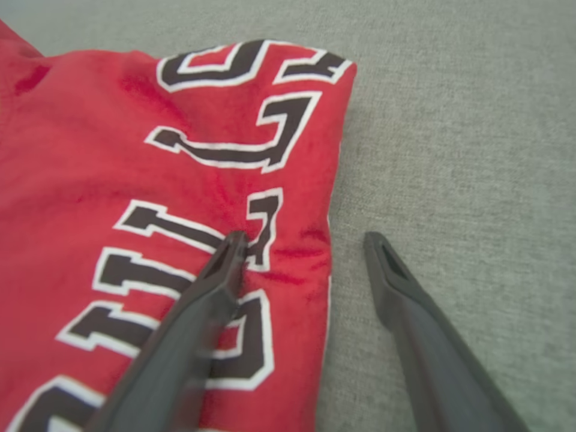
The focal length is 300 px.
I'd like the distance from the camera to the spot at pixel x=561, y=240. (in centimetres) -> 8 cm
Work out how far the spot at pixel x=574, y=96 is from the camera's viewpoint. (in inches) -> 4 in
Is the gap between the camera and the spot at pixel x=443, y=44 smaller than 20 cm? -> yes
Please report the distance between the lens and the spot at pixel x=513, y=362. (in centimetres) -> 7 cm
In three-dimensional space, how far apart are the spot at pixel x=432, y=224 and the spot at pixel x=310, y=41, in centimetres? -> 12 cm
